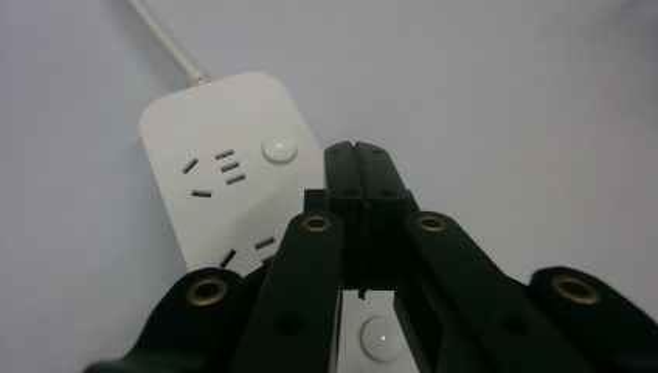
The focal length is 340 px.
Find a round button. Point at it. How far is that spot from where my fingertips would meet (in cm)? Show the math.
Where the fingertips would meet: at (359, 192), depth ≈ 11.2 cm
Round button: at (280, 148), depth ≈ 14.7 cm
Forward = object depth - fingertip depth = 14.7 - 11.2 = 3.5 cm
Right of the fingertips ≈ -3.1 cm
Down from the fingertips ≈ -1.9 cm
Straight-line distance = √(forward² + right² + down²) = √(3.5² + (-3.1)² + (-1.9)²) = 5.0 cm
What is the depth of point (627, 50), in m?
0.264
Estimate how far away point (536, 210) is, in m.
0.186
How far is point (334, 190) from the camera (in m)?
0.086
